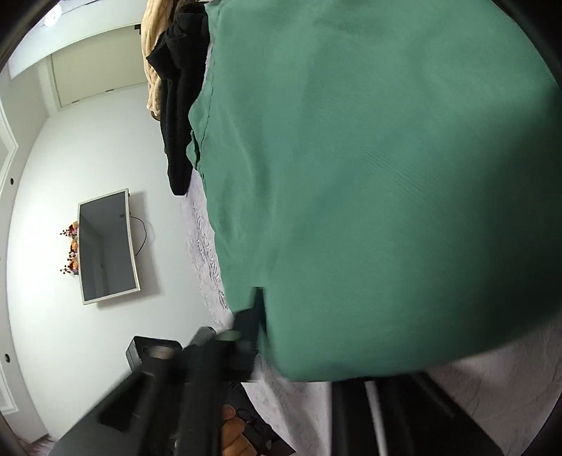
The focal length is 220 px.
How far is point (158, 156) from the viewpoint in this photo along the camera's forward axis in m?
1.43

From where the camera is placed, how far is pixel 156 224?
1.26 metres

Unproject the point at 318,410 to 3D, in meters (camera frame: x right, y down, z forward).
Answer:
(0.046, 0.181, 0.169)

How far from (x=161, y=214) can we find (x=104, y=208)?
1.375ft

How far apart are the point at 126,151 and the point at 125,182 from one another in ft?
1.05

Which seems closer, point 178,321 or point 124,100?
point 178,321

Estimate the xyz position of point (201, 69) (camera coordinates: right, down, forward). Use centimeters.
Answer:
(-11.8, -27.3, 25.4)

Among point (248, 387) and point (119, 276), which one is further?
point (119, 276)

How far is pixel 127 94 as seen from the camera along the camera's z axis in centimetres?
151.0

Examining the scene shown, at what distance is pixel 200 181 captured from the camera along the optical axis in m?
0.39

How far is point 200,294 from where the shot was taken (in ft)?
3.97

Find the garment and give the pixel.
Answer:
(368, 175)

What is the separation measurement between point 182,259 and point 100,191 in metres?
0.82

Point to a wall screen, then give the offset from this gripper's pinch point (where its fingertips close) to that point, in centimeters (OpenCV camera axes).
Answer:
(105, 249), offset (-102.1, 3.1, 87.5)

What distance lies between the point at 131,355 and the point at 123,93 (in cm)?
261.0

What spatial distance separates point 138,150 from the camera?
1.37 meters

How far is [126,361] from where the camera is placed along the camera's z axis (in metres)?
0.88

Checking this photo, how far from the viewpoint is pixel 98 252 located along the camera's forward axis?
38.59 inches

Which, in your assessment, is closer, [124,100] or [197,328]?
[197,328]
